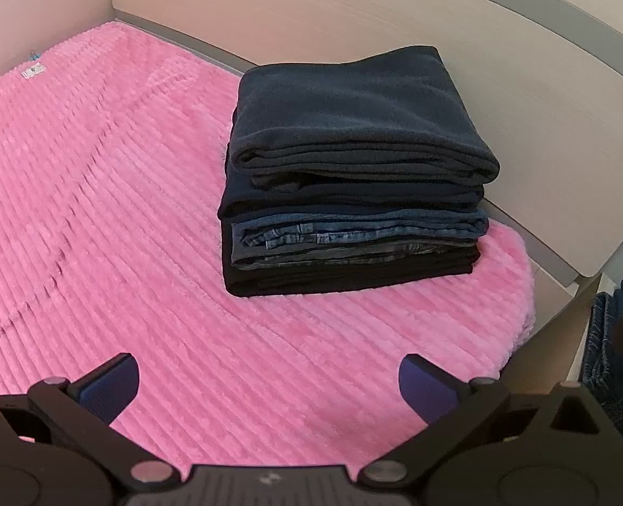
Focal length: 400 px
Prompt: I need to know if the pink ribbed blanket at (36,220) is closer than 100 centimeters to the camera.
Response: Yes

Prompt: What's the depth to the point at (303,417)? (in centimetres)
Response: 40.6 centimeters

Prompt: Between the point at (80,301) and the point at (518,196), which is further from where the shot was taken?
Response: The point at (518,196)

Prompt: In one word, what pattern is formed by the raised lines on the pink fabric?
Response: Stripes

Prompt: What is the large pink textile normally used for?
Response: Covering a bed for warmth

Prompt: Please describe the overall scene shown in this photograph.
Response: A neat stack of folded dark garments, including what appears to be denim, rests on a pink, plush covering. A pale panel stands behind the stack, and an open box containing dark blue fabric is partly visible at the right. The two dark jaws of a gripper extend into view from the bottom of the image.

